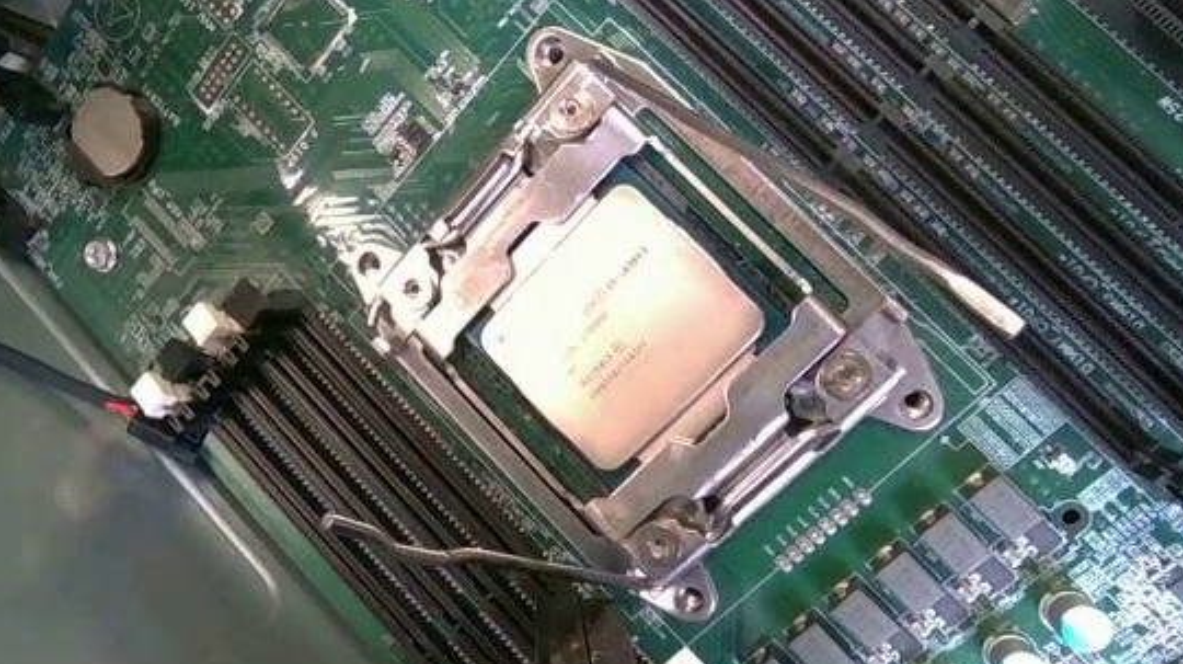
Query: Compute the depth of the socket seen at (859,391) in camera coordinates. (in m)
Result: Estimated at 0.152 metres.
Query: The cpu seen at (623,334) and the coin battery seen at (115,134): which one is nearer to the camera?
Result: The cpu.
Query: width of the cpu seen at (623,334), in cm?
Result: About 4.3 centimetres, judging by the image.
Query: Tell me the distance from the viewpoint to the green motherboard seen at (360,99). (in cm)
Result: The camera is 17.9 centimetres from the green motherboard seen at (360,99).
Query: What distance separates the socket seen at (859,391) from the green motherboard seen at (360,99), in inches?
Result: About 4.5 inches, straight-line.
